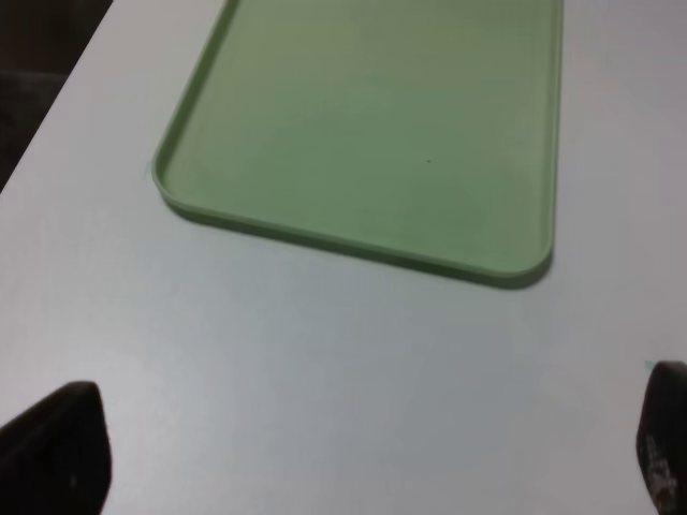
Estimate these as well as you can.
The spot at pixel [312, 361] closer than the spot at pixel [520, 93]? Return JSON.
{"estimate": true}
Report the depth value at the spot at pixel [657, 56]. (Unit: centimetres) No need to be exact. Return JSON.
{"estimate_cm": 51}
Which is at less depth: the spot at pixel [406, 304] or the spot at pixel [239, 485]? Return JSON.
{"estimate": "spot at pixel [239, 485]"}
i need the depth for the spot at pixel [661, 235]
(Unit: centimetres) No need to be exact. Return JSON.
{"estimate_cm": 42}
From the spot at pixel [239, 485], how far is the spot at pixel [276, 325]? (Unit: centimetres) No need to be exact. Return JSON.
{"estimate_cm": 9}
Find the distance between the spot at pixel [276, 325] and the camera. (Unit: centimetres) No need to be exact. Return JSON.
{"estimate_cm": 38}
